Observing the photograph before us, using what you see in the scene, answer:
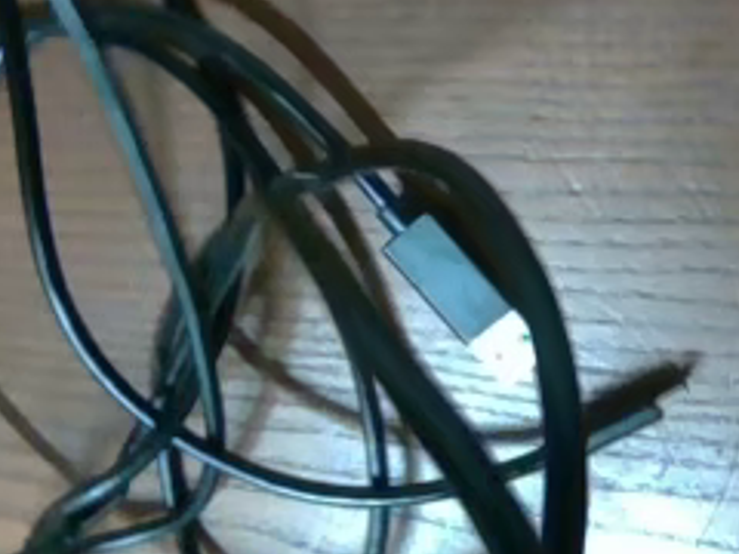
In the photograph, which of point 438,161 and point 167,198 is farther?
point 167,198

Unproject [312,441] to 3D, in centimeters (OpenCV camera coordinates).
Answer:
(-1.2, 3.8, 23.3)

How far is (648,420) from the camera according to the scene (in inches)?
7.89

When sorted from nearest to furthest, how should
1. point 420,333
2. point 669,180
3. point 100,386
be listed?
point 669,180 < point 420,333 < point 100,386

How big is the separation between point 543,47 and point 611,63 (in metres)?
0.013

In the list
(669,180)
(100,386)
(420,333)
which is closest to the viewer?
(669,180)

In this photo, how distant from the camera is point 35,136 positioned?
0.780ft

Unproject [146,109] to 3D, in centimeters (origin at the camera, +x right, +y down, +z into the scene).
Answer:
(-4.7, -3.6, 22.9)

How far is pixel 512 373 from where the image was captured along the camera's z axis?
8.28 inches

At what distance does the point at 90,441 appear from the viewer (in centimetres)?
25.6

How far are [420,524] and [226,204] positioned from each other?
8.4 cm

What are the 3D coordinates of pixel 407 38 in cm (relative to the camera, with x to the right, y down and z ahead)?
(0.9, -4.7, 20.4)

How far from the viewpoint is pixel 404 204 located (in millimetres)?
210

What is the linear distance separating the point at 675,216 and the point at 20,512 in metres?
0.184

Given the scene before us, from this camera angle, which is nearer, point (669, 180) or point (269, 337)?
point (669, 180)

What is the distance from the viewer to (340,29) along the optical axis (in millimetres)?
209

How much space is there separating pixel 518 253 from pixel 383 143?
3.6cm

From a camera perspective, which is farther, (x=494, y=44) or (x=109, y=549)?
(x=109, y=549)

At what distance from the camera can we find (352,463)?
23.0 cm

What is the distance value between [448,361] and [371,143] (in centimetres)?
4.9

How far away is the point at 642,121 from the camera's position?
19.0 centimetres

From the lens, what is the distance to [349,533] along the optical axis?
235mm

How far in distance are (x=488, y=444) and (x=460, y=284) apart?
0.036 m
